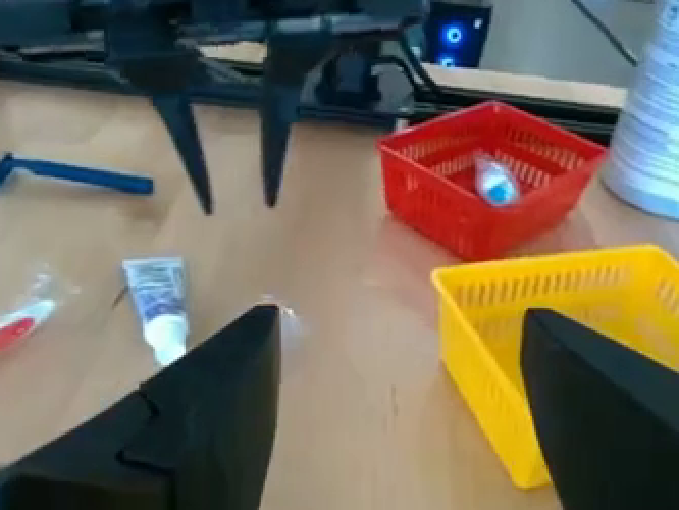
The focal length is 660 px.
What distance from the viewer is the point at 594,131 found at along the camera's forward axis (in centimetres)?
65.1

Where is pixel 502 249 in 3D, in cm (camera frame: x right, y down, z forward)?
(11.6, -0.4, 46.7)

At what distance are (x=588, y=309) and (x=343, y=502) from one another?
0.192 meters

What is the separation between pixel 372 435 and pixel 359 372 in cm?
4.3

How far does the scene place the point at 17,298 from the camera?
0.385 m

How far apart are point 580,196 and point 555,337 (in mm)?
454

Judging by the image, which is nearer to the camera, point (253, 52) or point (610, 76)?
point (253, 52)

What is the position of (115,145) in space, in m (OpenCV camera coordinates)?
(-0.186, -0.091, 0.548)

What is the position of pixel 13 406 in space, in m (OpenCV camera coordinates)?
(-0.157, 0.073, 0.322)

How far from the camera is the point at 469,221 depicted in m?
0.442

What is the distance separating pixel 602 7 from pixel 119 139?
3.849 meters

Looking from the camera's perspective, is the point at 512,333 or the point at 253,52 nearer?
the point at 512,333

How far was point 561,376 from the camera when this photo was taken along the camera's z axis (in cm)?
9.1

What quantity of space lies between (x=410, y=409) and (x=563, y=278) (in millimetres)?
116

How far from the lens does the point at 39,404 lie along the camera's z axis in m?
0.325

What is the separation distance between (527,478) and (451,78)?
1.765 ft

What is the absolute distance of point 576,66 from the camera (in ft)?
9.757

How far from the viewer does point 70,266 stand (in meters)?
0.415

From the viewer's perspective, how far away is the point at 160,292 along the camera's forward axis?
383 mm

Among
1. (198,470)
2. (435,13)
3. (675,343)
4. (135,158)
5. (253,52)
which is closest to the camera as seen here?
(198,470)

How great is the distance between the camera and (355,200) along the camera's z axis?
1.686 ft

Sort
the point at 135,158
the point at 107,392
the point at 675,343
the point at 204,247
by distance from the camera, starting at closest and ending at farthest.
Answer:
the point at 107,392, the point at 675,343, the point at 204,247, the point at 135,158

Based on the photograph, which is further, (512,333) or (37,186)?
(37,186)
